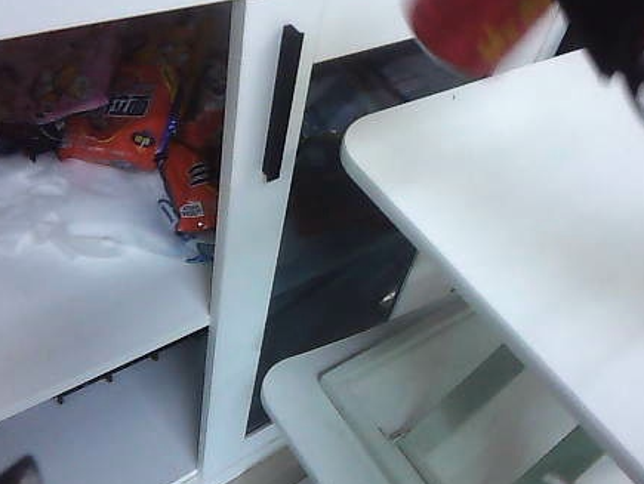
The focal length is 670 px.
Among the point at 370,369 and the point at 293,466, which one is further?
the point at 293,466

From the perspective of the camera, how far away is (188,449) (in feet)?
3.596

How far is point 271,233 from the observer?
68.2 cm

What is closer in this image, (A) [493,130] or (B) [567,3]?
(B) [567,3]

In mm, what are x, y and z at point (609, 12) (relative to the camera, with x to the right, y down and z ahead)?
(115, -92, 261)

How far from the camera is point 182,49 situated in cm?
83.4

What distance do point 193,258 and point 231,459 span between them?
1.380 ft

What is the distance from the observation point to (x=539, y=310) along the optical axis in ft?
1.547

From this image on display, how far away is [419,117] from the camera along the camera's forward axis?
0.595m

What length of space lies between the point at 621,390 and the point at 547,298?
7.9cm

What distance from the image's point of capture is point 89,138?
81.7 cm

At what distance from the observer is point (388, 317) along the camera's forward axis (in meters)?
1.042

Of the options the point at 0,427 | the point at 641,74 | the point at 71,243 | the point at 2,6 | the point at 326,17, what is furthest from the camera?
the point at 0,427

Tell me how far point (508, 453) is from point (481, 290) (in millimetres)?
398

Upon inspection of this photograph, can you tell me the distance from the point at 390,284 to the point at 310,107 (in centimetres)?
44.6

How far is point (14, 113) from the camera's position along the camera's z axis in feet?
2.799

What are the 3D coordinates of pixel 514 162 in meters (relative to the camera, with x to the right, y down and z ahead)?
(0.168, -0.070, 0.577)

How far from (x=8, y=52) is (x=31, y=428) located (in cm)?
56.4

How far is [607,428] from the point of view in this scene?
420 millimetres

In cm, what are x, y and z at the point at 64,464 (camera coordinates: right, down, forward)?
(-38.7, 33.5, 105.4)

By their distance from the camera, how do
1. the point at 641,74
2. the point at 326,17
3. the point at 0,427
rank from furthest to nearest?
the point at 0,427 → the point at 326,17 → the point at 641,74

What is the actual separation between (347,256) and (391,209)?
0.358 metres

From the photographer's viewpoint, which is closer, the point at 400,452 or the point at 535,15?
the point at 535,15
